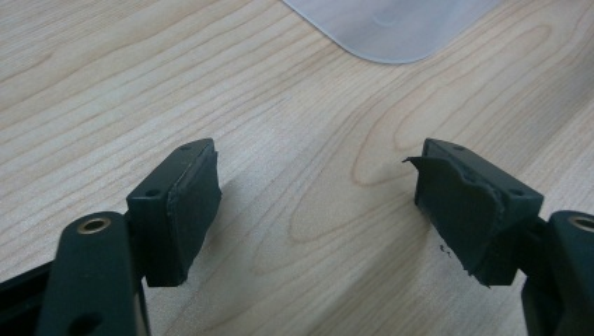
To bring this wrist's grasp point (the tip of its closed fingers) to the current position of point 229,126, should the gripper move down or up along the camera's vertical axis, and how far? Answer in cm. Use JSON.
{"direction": "up", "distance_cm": 2.2}

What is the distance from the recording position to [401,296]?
0.305 feet

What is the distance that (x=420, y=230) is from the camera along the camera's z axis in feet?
0.334

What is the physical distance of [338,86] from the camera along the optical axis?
127 millimetres

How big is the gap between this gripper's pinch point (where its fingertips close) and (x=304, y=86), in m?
0.043

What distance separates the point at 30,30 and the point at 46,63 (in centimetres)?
2.4

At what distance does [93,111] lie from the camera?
119 millimetres

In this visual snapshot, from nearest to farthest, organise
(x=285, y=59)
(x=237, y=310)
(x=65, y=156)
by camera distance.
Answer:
(x=237, y=310) → (x=65, y=156) → (x=285, y=59)

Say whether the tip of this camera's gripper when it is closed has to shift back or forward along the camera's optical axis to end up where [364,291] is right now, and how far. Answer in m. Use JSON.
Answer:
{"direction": "back", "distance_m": 0.019}

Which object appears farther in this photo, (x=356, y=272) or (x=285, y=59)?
(x=285, y=59)

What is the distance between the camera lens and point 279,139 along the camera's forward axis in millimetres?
115

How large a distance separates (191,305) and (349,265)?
0.050m

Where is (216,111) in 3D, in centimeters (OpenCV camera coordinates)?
(-3.1, -2.2, 12.0)

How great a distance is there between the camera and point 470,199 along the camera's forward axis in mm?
72

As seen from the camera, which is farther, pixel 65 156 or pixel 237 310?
pixel 65 156

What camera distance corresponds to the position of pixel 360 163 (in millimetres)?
112

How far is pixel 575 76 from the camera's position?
13.4 centimetres

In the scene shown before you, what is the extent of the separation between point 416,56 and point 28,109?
162mm

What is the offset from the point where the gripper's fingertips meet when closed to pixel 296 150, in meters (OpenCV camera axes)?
(-0.010, -0.013, 0.001)

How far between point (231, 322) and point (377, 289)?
4.5 cm

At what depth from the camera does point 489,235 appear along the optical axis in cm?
6.6

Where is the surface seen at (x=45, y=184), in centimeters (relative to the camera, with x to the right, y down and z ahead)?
(-8.8, 0.6, 10.6)

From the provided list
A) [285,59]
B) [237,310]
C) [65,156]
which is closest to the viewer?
[237,310]

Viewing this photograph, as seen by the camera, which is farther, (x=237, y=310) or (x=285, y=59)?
(x=285, y=59)

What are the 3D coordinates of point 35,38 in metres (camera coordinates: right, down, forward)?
(-0.116, -0.058, 0.134)

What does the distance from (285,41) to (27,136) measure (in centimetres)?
10.9

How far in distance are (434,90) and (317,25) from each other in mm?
61
